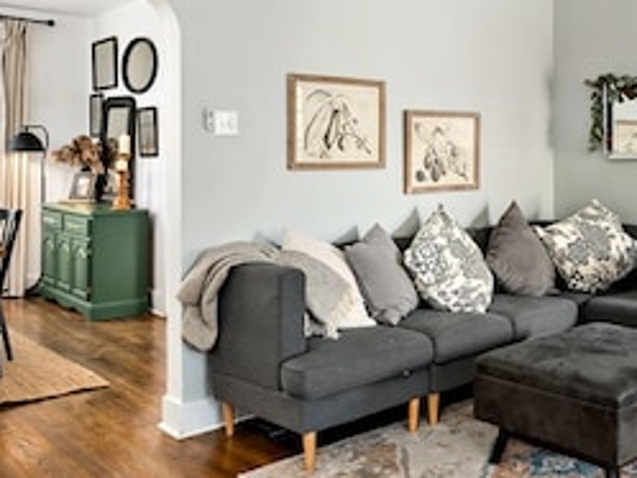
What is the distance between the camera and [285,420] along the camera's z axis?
3.28m

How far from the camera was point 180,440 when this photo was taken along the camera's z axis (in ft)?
12.2

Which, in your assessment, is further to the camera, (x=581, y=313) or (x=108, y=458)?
(x=581, y=313)

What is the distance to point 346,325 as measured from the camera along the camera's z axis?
3.60 m

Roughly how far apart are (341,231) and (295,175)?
45 centimetres

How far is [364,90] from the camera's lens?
436 cm

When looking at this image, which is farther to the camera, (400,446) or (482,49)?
(482,49)

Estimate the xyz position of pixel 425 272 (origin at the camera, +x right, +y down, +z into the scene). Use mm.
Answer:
(582, 169, 4002)

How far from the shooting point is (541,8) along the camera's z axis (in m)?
5.27

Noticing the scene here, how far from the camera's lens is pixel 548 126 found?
17.8ft

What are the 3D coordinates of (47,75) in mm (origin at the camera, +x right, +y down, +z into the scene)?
(-2470, -1556, 7472)

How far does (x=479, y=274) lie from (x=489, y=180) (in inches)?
46.5

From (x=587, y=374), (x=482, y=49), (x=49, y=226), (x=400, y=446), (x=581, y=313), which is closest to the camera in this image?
(x=587, y=374)

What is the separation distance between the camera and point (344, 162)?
169 inches

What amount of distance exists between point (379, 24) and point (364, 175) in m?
0.90

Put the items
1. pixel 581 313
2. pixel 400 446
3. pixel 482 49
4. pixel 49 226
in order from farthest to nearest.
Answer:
pixel 49 226
pixel 482 49
pixel 581 313
pixel 400 446

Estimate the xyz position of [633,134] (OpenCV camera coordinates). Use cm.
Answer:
(213, -70, 483)

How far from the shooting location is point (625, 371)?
2.80 meters

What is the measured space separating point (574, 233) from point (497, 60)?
1.36 m

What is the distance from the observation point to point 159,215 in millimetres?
6524

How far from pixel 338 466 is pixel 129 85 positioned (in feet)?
14.6

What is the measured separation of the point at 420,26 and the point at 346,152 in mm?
1001

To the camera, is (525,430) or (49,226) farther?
(49,226)
